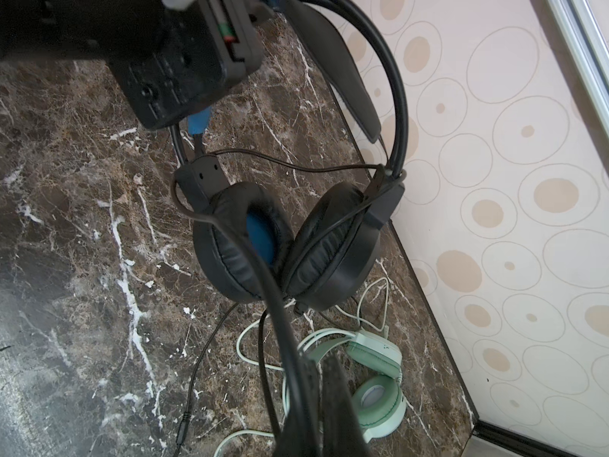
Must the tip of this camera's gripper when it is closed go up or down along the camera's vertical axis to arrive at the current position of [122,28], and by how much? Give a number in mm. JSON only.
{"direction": "up", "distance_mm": 119}

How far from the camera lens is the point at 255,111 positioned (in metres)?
0.54

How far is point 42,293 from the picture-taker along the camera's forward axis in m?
0.34

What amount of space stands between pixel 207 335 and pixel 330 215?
32.0 cm

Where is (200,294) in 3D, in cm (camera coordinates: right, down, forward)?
(-16.1, 9.7, 41.6)

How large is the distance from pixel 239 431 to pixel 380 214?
394 millimetres

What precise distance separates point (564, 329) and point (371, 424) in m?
0.41

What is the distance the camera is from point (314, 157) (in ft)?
1.91

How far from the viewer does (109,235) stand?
38.0 centimetres

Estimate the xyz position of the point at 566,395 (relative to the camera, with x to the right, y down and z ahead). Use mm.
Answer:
(545, 324, 496)

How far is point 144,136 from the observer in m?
0.43

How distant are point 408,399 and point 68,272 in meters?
0.65

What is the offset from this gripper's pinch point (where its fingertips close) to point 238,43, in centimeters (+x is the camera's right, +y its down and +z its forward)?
(-3.3, -12.1, 1.3)

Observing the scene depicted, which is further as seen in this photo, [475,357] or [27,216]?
[475,357]

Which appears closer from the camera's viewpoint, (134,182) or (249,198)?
(249,198)

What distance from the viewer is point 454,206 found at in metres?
0.55

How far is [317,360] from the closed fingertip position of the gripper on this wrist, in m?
0.40

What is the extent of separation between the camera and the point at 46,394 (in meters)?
0.32

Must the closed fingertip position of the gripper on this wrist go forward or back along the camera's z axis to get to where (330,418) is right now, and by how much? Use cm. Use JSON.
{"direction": "back", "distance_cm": 2.8}

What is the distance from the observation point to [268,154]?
528 millimetres

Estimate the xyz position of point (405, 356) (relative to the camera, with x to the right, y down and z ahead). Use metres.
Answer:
(0.237, 0.279, 0.583)

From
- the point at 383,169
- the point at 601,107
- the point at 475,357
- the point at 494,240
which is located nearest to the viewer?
the point at 383,169

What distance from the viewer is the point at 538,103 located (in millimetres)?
383

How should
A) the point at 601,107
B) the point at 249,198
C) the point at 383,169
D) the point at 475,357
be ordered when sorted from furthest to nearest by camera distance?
the point at 475,357 → the point at 601,107 → the point at 249,198 → the point at 383,169

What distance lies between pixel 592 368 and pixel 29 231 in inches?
36.28

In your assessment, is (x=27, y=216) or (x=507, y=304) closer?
(x=27, y=216)

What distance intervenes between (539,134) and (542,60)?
0.10 metres
